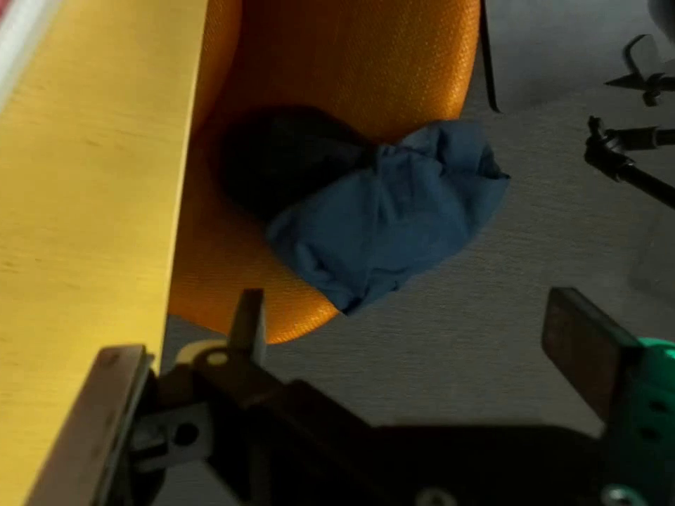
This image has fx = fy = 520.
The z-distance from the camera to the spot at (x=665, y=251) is one thousand seven hundred eighty-six millimetres.
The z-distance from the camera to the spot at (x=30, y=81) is four hundred forty millimetres.
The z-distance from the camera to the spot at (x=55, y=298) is five hundred ten millimetres.
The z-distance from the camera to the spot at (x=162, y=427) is one hundred two millimetres.
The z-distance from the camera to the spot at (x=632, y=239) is one thousand seven hundred thirty-three millimetres.
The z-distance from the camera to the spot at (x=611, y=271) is one thousand seven hundred fifty-one millimetres.
